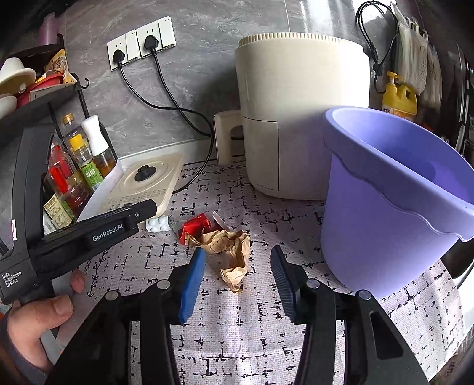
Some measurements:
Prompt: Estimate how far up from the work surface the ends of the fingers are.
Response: ~3.7 inches

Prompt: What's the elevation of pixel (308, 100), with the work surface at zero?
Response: ~6.6 inches

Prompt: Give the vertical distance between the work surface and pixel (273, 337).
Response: ~0.0 inches

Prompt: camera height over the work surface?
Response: ~8.1 inches

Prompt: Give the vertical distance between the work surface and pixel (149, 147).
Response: ~2.3 inches

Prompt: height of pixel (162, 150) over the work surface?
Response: ~1.7 inches

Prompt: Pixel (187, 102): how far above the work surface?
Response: ~5.9 inches

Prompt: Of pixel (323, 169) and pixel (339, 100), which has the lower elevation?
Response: pixel (323, 169)

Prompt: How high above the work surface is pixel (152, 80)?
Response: ~9.2 inches

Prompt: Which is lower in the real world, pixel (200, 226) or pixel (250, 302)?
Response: pixel (250, 302)

